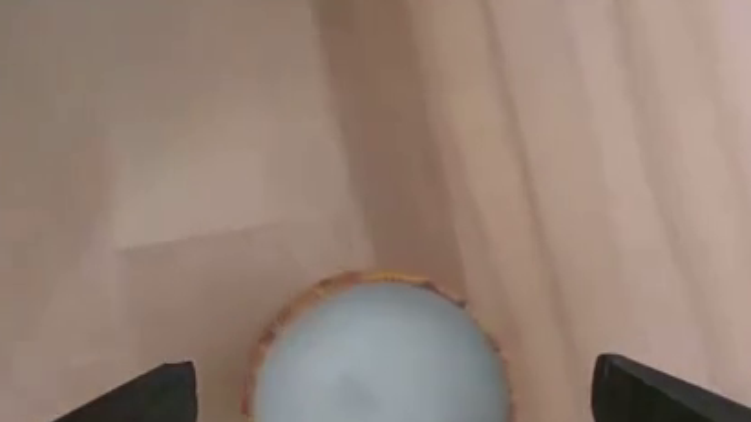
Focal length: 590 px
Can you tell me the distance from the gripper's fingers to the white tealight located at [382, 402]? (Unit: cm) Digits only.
2.3
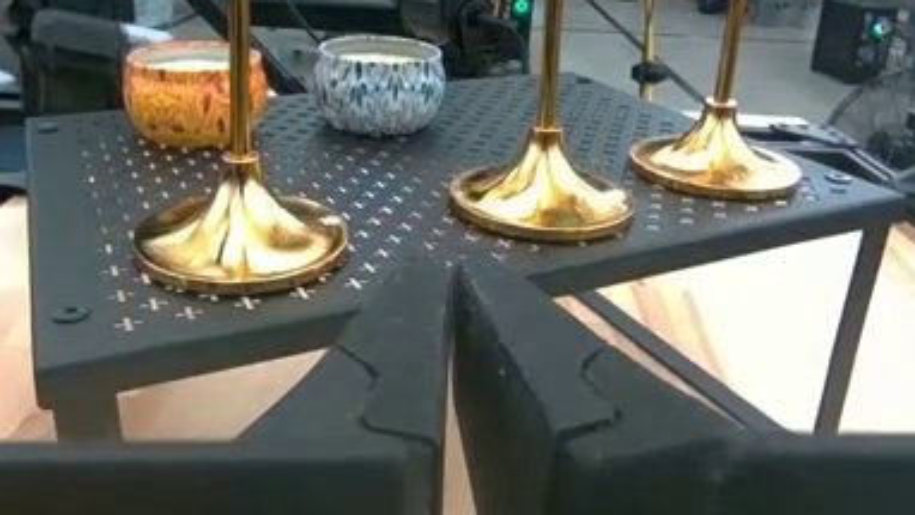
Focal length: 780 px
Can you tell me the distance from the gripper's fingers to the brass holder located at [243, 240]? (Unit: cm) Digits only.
12.8
